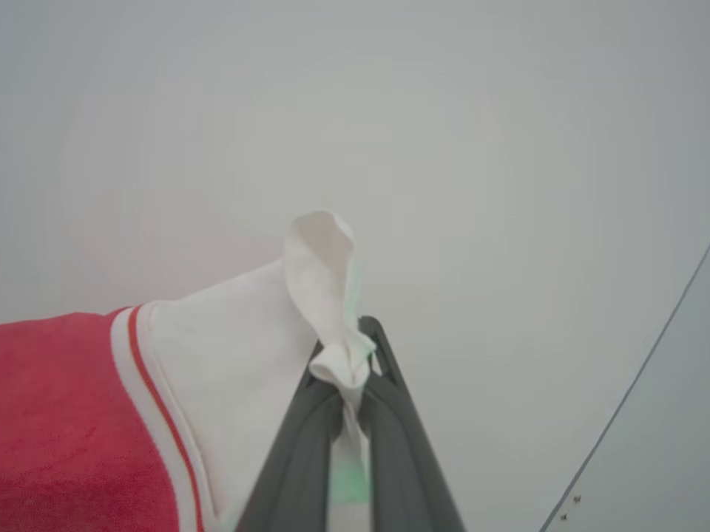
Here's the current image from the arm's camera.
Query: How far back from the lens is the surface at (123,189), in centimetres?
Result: About 22.5 centimetres.
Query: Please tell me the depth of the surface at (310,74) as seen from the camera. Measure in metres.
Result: About 0.246 metres.
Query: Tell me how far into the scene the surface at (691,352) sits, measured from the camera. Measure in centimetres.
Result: About 31.2 centimetres.
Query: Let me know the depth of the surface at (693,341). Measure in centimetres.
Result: About 31.2 centimetres.
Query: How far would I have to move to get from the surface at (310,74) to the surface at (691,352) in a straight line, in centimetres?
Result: About 38.2 centimetres.
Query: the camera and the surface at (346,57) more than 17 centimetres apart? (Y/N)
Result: Y.
